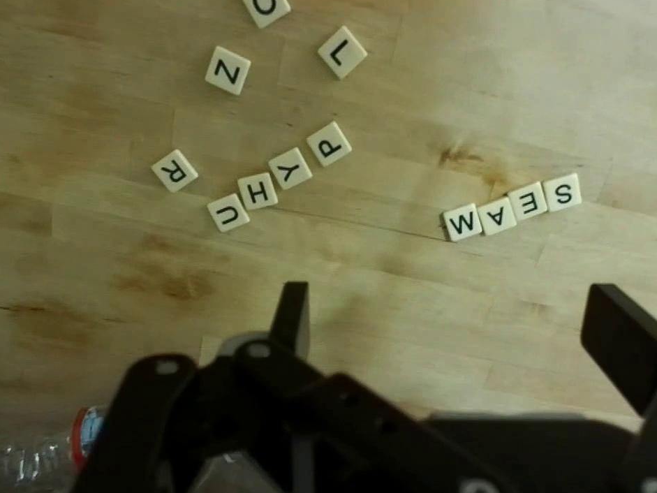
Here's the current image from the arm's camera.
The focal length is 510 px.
- depth from camera for pixel <142, 40>
Tell me briefly.
- Approximately 0.266 m.
- Depth of pixel <568, 170> from the viewer? Tell me briefly.
- Looks like 0.283 m.
- Compare the depth of pixel <271, 291> and pixel <624, 443>; which is closer to the camera? Tell me briefly.
- Going with pixel <624, 443>.
